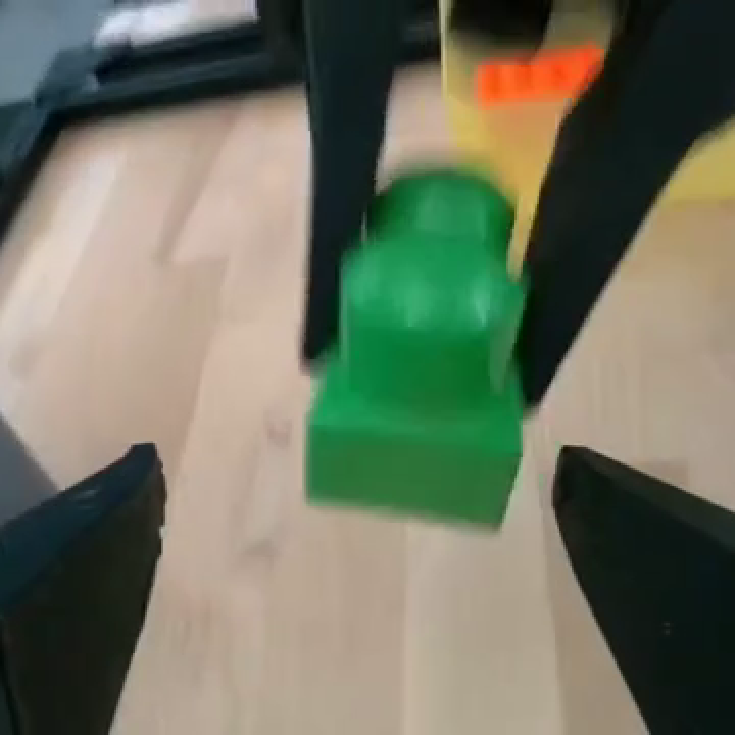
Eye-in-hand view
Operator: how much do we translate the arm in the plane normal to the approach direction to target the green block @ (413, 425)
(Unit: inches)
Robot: Right: 0.2 inches / up: 0.7 inches
